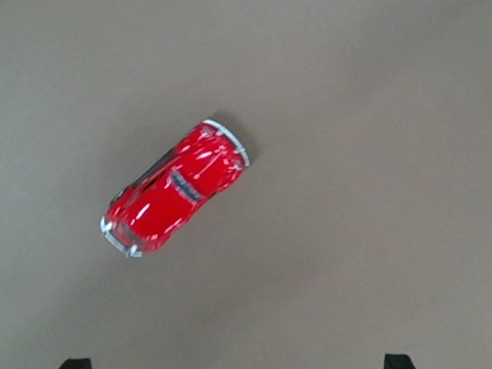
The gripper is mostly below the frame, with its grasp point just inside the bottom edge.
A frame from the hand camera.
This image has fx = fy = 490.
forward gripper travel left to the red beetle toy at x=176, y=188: 17 cm
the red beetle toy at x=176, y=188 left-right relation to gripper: left
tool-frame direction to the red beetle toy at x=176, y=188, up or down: up
